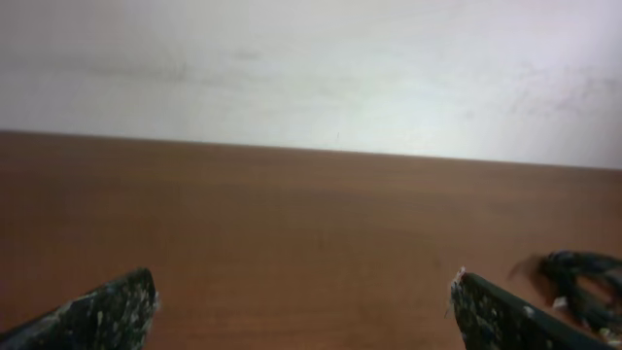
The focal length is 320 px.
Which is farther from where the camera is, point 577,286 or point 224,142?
point 224,142

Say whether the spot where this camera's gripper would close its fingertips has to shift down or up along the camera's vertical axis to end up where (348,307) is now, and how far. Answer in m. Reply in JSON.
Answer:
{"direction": "down", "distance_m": 0.096}

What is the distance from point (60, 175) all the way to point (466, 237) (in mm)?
580

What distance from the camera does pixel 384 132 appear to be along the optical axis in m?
0.635

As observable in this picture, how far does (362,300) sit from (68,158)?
49.1 cm

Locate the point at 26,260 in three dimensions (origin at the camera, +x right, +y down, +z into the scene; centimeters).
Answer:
(-28.6, 8.5, 31.4)

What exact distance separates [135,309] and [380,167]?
1.783 feet

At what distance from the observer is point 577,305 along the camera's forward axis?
33.4 cm

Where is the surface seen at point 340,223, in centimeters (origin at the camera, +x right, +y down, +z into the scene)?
(3.9, 6.4, 42.7)

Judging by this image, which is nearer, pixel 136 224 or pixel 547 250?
pixel 136 224

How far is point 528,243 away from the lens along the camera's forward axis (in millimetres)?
436

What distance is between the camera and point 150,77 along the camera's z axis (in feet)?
1.799

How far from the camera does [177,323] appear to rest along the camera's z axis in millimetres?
274

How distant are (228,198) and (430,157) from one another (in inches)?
16.88

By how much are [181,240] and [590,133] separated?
83.5cm

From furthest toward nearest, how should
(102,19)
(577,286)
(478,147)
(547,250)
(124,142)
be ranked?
(478,147) > (124,142) > (102,19) > (547,250) > (577,286)

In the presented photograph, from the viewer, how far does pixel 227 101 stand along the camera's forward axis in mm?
580

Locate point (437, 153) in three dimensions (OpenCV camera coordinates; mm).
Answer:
(267, -48, 668)

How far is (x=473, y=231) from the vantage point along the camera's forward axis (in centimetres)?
44.4

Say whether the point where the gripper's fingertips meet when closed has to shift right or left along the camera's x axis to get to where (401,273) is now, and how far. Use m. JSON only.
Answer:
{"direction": "right", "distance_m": 0.103}

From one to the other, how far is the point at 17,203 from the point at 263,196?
304 millimetres

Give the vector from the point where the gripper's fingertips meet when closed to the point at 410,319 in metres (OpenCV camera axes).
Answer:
(0.097, 0.106, 0.209)

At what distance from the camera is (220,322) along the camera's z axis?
0.280 meters

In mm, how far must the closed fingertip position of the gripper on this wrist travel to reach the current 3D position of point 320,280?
252

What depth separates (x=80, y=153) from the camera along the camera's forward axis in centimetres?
51.5

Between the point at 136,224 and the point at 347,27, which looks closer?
the point at 136,224

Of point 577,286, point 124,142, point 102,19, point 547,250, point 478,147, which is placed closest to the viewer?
point 577,286
